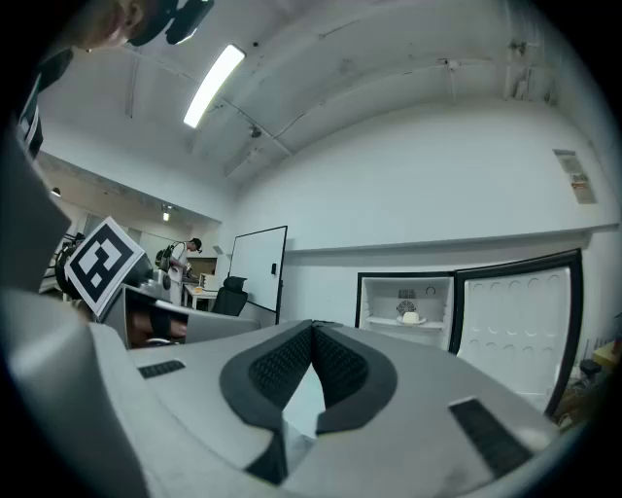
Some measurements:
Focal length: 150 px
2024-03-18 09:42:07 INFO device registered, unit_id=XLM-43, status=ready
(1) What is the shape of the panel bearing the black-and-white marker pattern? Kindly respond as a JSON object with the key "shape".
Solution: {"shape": "square"}
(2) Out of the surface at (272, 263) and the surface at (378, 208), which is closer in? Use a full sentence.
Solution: Of the surface at (272, 263) and the surface at (378, 208), the shallower in depth is the surface at (378, 208).
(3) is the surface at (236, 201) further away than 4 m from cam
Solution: no
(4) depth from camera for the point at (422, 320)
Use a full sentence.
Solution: The z-distance from the camera to the point at (422, 320) is 0.50 m.
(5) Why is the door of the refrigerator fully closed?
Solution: It is not closed; the door is open.
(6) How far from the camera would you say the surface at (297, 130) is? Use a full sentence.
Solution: The range from the camera to the surface at (297, 130) is 1.70 m.
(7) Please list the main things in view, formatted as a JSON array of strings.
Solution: ["gripper", "open refrigerator", "whiteboard", "office chair", "black-and-white square marker", "ceiling light", "person"]
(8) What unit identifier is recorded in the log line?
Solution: XLM-43
